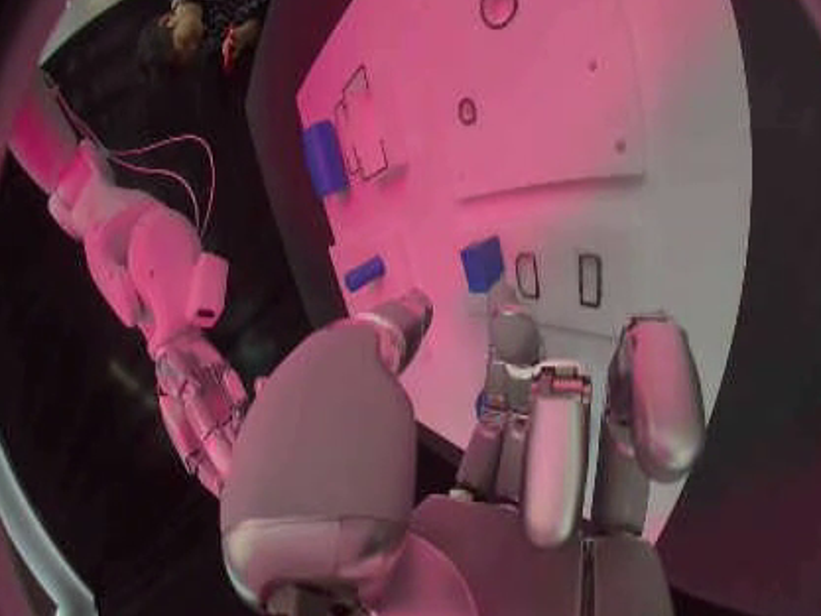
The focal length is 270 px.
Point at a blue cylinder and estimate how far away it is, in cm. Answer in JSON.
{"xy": [325, 158], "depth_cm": 22.1}
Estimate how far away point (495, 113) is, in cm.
12.2
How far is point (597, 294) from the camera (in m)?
0.127
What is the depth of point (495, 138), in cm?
12.9
